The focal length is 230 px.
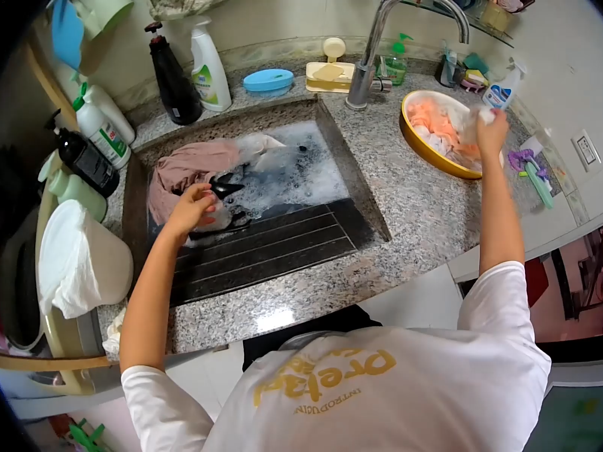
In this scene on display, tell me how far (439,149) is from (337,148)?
0.25 meters

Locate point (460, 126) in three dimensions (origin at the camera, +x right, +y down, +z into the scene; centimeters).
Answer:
(39.6, -25.8, 44.7)

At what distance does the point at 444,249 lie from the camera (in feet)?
1.21

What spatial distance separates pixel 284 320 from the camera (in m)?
0.33

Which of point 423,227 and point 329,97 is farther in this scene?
point 329,97

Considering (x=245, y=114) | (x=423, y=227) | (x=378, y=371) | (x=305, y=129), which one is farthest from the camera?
(x=305, y=129)

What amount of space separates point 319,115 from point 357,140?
0.18 meters

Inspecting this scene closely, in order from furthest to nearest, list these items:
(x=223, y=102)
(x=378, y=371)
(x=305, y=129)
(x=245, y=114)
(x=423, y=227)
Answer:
(x=305, y=129)
(x=245, y=114)
(x=223, y=102)
(x=423, y=227)
(x=378, y=371)

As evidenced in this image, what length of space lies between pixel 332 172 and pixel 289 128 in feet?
0.60

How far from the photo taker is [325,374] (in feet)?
0.76

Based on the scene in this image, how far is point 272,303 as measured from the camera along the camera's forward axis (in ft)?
1.10

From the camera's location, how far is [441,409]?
0.390 ft

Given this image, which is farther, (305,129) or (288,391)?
(305,129)

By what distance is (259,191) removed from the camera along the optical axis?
0.53 metres

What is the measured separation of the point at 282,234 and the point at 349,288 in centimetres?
18.0

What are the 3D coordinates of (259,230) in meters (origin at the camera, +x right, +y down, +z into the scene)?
(-0.088, 0.009, 0.480)

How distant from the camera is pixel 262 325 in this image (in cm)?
32.2

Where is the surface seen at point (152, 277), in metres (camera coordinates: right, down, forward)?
(-0.208, 0.070, 0.268)

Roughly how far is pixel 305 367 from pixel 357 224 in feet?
0.93

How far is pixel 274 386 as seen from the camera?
217mm

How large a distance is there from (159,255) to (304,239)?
0.26 m

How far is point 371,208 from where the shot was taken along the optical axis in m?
0.44

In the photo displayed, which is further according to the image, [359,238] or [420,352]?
[359,238]
